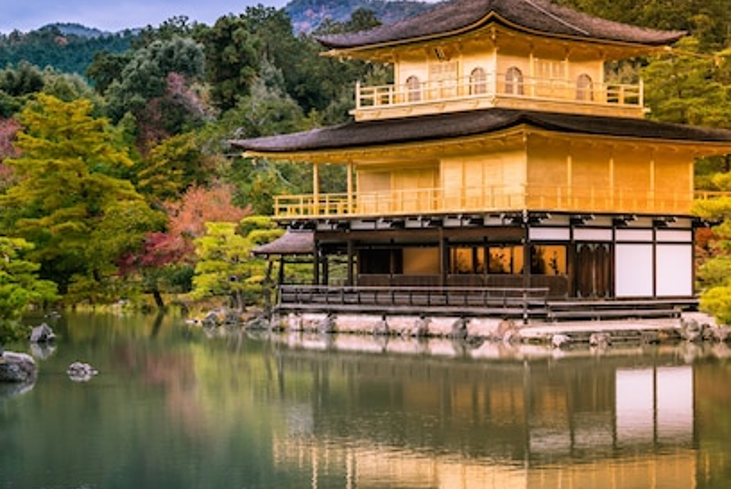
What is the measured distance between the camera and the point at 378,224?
3790cm

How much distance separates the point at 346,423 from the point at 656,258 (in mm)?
20130

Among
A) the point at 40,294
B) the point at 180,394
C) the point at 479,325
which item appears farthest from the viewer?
the point at 479,325

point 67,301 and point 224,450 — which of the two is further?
point 67,301

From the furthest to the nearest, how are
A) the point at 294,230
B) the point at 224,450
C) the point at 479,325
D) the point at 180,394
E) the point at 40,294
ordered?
the point at 294,230, the point at 479,325, the point at 40,294, the point at 180,394, the point at 224,450

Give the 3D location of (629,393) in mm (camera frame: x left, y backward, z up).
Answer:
(-4052, -20610, -2283)

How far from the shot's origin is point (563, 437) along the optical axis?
1616cm

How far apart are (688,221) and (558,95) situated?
537cm

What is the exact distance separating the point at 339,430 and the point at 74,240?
31060 mm

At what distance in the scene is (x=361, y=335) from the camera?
34.5 m

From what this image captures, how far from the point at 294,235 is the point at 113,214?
28.9ft

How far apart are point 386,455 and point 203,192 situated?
36190mm

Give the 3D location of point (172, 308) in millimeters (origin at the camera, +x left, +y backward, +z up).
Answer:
(6797, -48233, -2273)

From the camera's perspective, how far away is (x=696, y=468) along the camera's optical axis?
13952mm

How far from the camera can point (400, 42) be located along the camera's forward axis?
3901 centimetres

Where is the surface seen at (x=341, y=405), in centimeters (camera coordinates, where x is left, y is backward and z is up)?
(35, -1963, -233)

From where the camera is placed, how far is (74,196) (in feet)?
155

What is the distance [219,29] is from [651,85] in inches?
1316

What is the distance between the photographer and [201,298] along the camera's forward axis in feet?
155

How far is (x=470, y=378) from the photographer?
75.7 feet

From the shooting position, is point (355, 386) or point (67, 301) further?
point (67, 301)

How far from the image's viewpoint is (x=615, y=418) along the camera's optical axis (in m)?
17.8

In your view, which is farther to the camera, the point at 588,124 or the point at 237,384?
the point at 588,124
